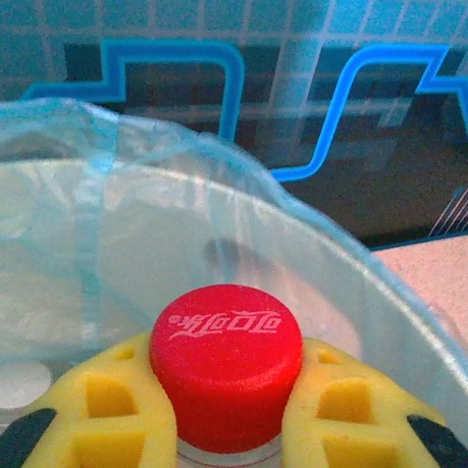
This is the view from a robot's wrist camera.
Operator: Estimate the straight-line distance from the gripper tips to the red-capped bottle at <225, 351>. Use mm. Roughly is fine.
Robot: 24mm.
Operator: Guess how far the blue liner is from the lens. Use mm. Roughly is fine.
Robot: 171mm.
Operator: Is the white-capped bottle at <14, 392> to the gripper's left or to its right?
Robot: Left.
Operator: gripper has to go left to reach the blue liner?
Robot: Yes.
